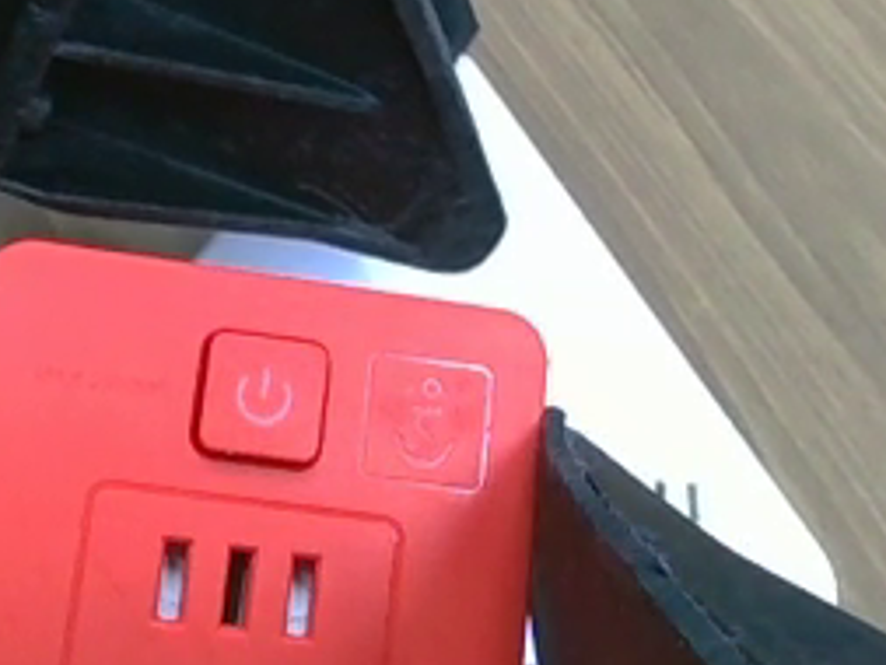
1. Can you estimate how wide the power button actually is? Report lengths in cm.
1.2 cm
